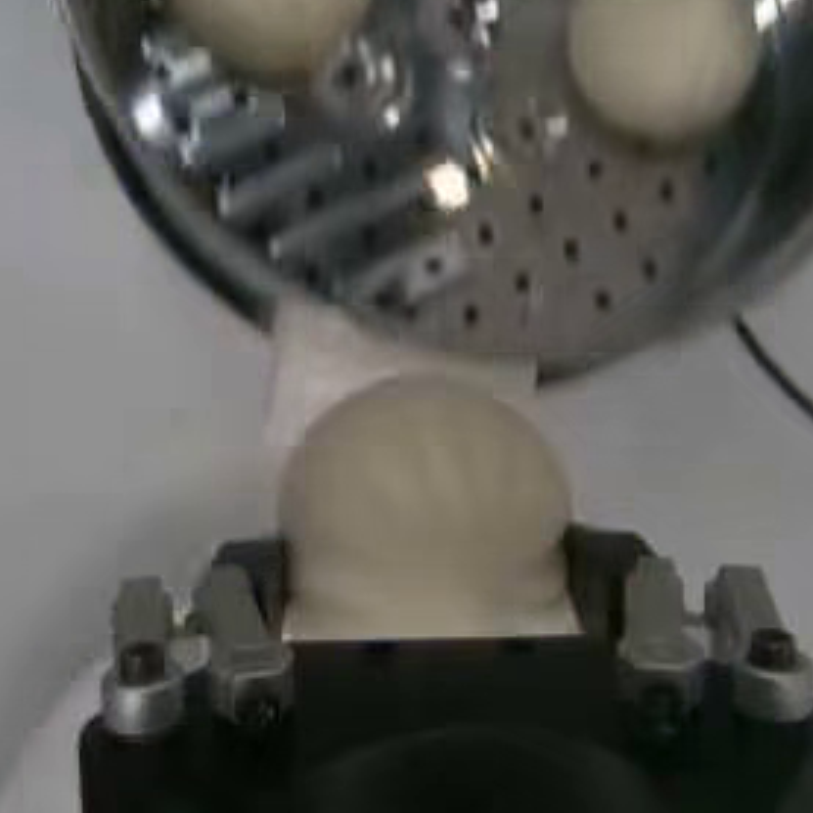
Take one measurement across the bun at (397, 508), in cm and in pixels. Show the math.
Real size: about 7.0 cm
Opposite edges: (283, 511), (570, 504)
Apparent size = sqrt((570 - 283)^2 + (511 - 504)^2) = 287 px
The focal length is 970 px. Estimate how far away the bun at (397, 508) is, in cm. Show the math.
Depth = focal length * real size / apparent size = 970 * 7.0 / 287 = 23.7 cm
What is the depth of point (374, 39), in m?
0.38
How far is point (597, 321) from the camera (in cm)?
38.1
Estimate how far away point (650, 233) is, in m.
0.39
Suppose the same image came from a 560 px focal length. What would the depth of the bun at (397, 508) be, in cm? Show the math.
Depth = focal length * real size / apparent size = 560 * 7.0 / 287 = 13.7 cm
